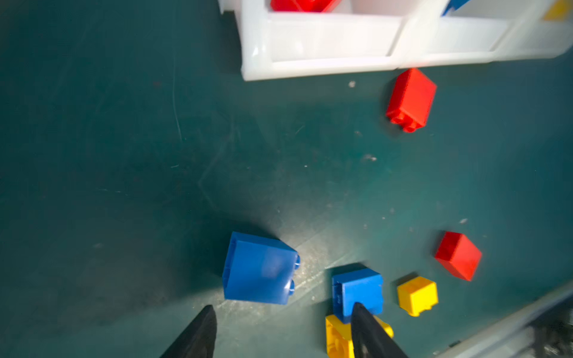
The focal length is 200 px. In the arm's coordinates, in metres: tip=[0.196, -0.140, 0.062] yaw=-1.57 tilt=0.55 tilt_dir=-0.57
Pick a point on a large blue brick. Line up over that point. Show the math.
Large blue brick: pixel (259, 269)
Spot straight below the gripper: (266, 280)
Error right in the picture: about -0.004 m
Error up in the picture: about 0.007 m
Picture right, in the arm's axes = (cos(yaw), sin(yaw)) = (cos(-1.57), sin(-1.57)) = (0.001, -1.000)
Picture up, in the arm's axes = (-sin(yaw), cos(yaw)) = (1.000, 0.001)
Move = error right * picture right + error up * picture up = -0.004 * (0.001, -1.000) + 0.007 * (1.000, 0.001) = (0.007, 0.004) m
Target = tip + move = (0.196, -0.140) + (0.007, 0.004) = (0.203, -0.136) m
Distance to move = sqrt(0.007^2 + 0.004^2) = 0.008 m
Lined up to begin with (within 0.02 m)? 0.008 < 0.02, so yes
